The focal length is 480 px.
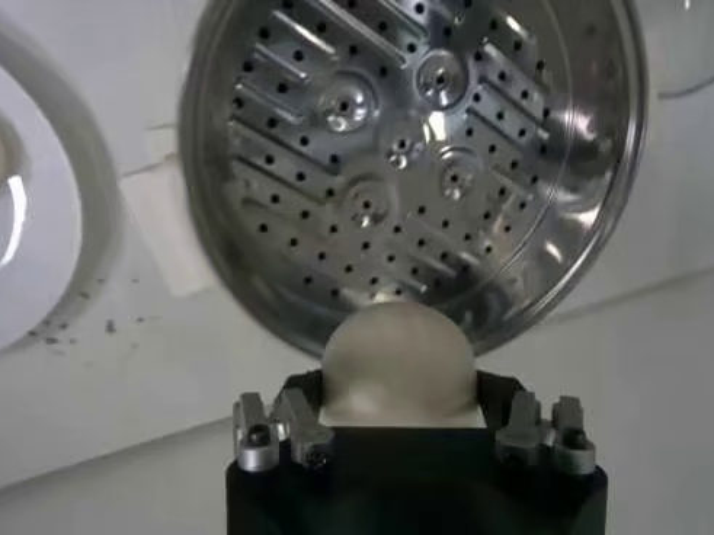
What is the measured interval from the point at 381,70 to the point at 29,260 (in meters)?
0.357

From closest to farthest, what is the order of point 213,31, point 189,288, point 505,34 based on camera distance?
1. point 213,31
2. point 189,288
3. point 505,34

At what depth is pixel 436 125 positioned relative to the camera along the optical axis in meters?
0.351

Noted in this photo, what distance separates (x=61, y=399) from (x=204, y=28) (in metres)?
0.444

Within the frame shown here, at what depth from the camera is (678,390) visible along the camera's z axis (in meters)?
0.501

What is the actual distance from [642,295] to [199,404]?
0.607 m

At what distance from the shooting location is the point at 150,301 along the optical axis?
50.1cm

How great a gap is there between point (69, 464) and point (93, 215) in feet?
0.949

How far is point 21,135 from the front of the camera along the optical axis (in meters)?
0.407

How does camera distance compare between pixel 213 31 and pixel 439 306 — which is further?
pixel 439 306

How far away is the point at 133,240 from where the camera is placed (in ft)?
1.561

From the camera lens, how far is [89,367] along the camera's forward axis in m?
0.509

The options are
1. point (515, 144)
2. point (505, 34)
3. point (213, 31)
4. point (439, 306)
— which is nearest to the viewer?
point (213, 31)

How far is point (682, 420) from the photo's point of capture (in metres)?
0.464

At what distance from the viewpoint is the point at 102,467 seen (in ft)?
1.793

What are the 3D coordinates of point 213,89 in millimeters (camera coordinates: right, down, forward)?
(-91, -112, 309)

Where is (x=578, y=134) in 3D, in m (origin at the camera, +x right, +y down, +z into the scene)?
(0.170, -0.102, 0.363)

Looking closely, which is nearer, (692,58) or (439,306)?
(439,306)

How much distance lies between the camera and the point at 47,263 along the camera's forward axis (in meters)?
0.444

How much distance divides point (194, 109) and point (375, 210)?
155mm

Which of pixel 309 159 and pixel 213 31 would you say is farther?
pixel 309 159

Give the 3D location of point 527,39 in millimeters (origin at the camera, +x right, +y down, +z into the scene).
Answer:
(122, -163, 340)

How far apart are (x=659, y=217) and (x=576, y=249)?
386mm
